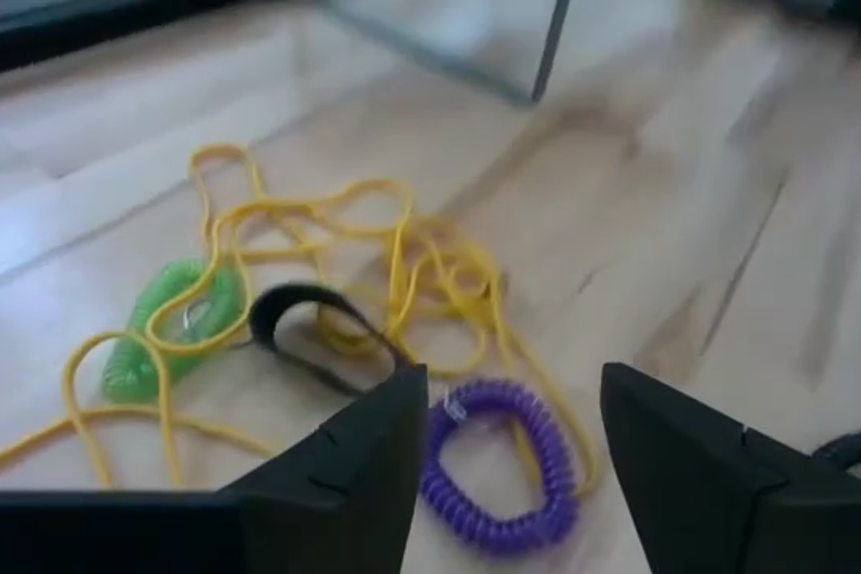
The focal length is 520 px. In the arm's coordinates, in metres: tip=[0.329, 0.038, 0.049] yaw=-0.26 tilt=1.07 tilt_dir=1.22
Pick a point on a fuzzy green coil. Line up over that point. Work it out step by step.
Fuzzy green coil: pixel (166, 326)
Where the gripper would land: (473, 489)
Error right in the picture: about -0.103 m
Error up in the picture: about 0.045 m
Picture right, in the arm's axes = (cos(yaw), sin(yaw)) = (cos(-0.26), sin(-0.26)) = (0.966, -0.257)
Picture up, in the arm's axes = (-sin(yaw), cos(yaw)) = (0.257, 0.966)
Move = error right * picture right + error up * picture up = -0.103 * (0.966, -0.257) + 0.045 * (0.257, 0.966) = (-0.088, 0.070) m
Target = tip + move = (0.329, 0.038) + (-0.088, 0.070) = (0.241, 0.108) m
Length of the move = sqrt((-0.088)^2 + 0.070^2) = 0.112 m
Lined up before moving (within 0.02 m)? 0.112 >= 0.02, so no
